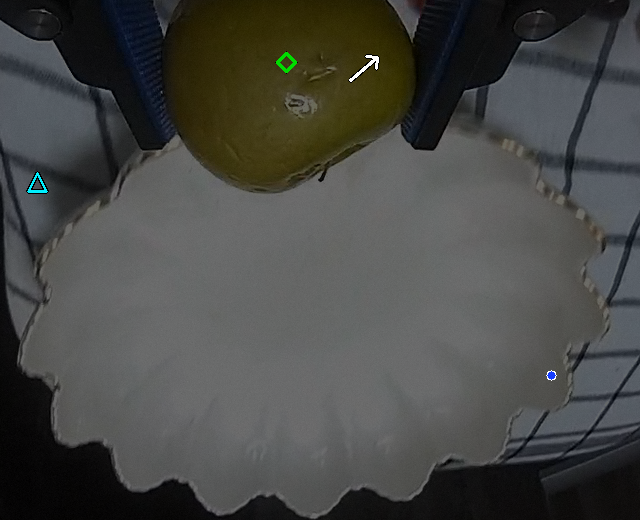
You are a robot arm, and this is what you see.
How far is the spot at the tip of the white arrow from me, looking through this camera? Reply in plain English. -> About 3.6 inches.
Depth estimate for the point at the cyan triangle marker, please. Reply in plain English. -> 9.9 inches.
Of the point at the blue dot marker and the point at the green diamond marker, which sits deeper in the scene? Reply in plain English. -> I'd go with the point at the blue dot marker.
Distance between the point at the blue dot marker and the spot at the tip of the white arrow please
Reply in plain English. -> I get 10.7 inches.
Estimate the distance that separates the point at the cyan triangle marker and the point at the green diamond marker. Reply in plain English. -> About 8.2 inches, straight-line.
